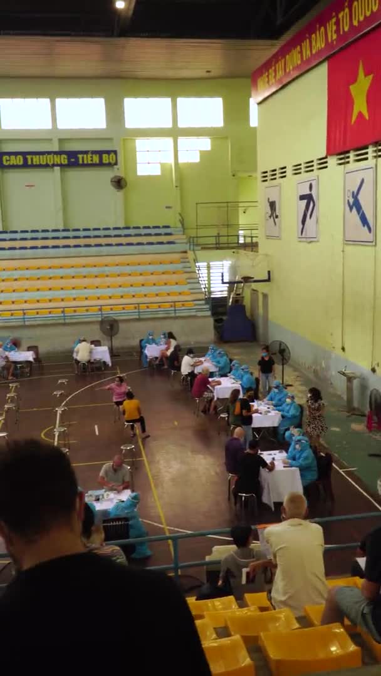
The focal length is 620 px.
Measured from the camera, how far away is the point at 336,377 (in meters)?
17.1

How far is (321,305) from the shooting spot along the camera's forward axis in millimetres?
18219

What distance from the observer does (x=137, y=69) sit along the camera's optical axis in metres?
28.2

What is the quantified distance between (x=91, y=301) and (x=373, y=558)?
22.8m

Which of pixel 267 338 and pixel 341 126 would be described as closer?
pixel 341 126

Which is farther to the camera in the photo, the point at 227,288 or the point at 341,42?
the point at 227,288

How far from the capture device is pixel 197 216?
32.2m

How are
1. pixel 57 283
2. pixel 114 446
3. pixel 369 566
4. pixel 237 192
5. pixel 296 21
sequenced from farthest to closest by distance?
pixel 237 192 → pixel 57 283 → pixel 296 21 → pixel 114 446 → pixel 369 566

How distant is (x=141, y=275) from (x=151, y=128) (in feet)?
27.2

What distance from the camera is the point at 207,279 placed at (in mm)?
31375

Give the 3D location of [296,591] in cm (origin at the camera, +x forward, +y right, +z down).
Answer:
(536, 92, 220)

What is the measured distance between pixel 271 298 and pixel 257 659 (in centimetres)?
1961

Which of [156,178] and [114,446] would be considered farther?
[156,178]

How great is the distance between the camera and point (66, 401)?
55.5ft

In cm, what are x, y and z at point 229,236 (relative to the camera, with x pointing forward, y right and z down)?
(3183, 198, -521)

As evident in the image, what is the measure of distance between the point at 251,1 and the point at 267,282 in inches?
454

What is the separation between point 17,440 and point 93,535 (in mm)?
4792

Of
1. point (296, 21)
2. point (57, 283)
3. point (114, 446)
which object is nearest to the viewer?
point (114, 446)

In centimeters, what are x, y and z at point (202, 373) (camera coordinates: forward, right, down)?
(1565, 31, 90)

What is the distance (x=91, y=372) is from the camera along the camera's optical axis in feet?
66.9

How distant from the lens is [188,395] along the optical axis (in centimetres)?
1736

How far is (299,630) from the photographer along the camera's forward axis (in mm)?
3977

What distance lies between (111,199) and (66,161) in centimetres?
287
